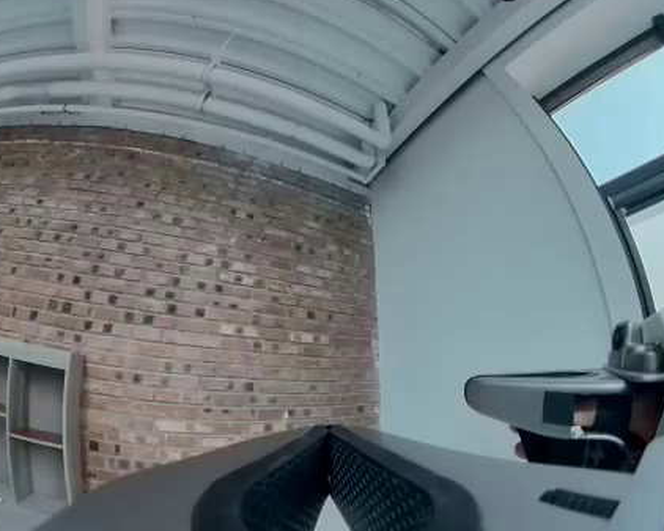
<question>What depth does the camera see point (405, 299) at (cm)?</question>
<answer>122.0 cm</answer>
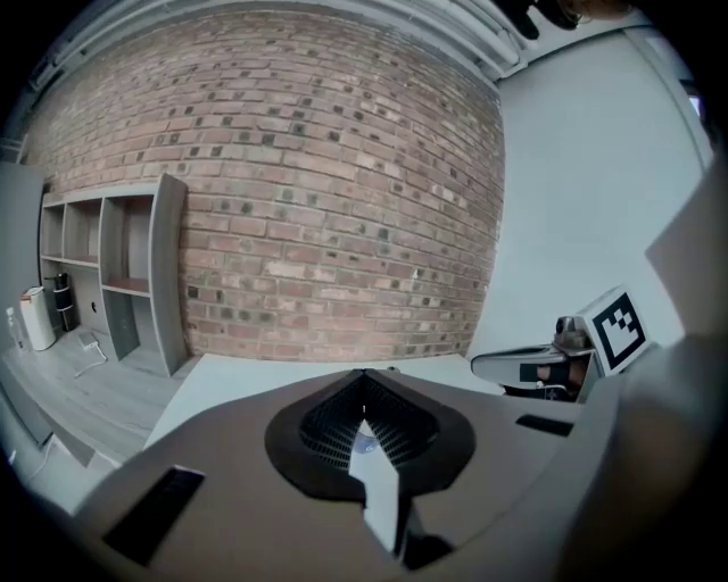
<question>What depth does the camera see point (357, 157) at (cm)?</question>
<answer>48.2 cm</answer>
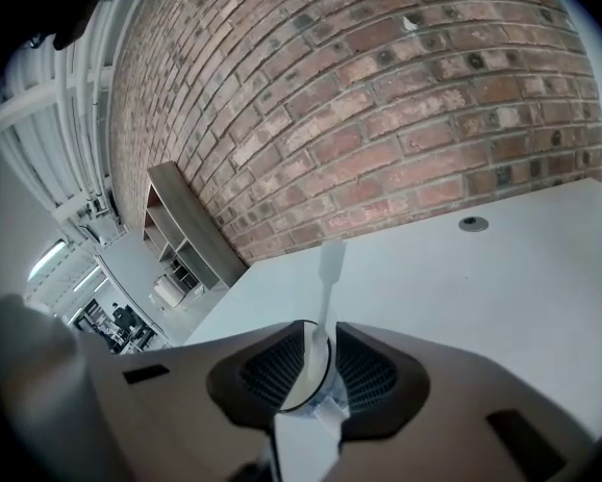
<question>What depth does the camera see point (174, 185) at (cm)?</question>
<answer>53.6 cm</answer>
